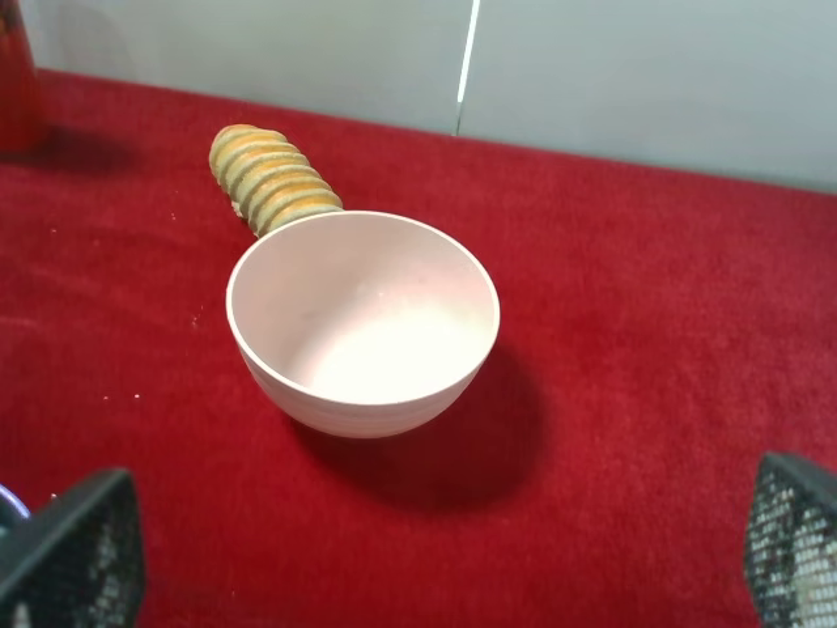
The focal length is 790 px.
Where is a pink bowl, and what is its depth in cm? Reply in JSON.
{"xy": [362, 319], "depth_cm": 49.7}
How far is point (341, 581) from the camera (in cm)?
39.0
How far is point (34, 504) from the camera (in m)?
0.40
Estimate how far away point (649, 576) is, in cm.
41.2
